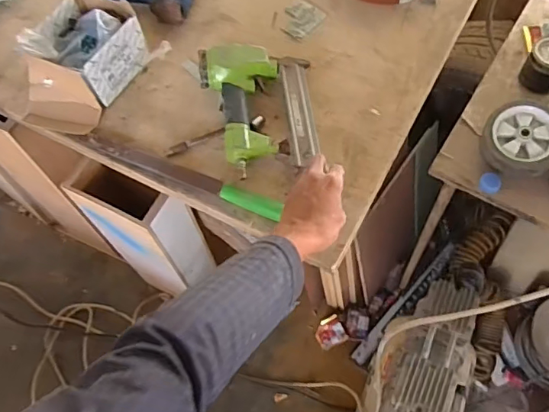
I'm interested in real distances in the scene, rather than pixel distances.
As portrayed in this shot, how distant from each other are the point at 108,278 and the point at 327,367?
792 mm

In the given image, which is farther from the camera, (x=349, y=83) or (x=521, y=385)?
(x=521, y=385)

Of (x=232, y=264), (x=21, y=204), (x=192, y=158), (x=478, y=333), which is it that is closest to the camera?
(x=232, y=264)

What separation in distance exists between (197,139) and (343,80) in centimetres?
25.3

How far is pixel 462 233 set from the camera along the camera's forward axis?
1409 mm

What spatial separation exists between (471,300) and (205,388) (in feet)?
2.470

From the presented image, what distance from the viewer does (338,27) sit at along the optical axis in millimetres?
867

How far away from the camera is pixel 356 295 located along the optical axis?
1395mm

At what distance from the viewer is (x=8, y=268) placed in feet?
5.334

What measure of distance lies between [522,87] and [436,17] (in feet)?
0.628

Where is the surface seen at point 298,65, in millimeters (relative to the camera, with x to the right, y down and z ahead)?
(38, -218, 794)

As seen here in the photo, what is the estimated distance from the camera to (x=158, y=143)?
0.785 meters

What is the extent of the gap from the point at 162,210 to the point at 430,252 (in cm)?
80.6

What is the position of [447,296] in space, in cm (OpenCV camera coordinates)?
(34.2, 17.9, 100.8)

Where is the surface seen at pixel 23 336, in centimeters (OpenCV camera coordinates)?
(-70.8, 36.9, 146.0)

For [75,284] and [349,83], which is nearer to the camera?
[349,83]

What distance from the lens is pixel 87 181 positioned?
1054 mm

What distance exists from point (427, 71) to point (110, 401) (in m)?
0.692

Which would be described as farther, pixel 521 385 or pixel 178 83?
pixel 521 385

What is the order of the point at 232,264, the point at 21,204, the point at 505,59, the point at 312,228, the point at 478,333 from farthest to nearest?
the point at 21,204 > the point at 478,333 > the point at 505,59 > the point at 312,228 > the point at 232,264

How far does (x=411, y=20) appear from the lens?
85.9cm

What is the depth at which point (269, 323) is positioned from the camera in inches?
19.72

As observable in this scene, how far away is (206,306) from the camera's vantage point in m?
0.427
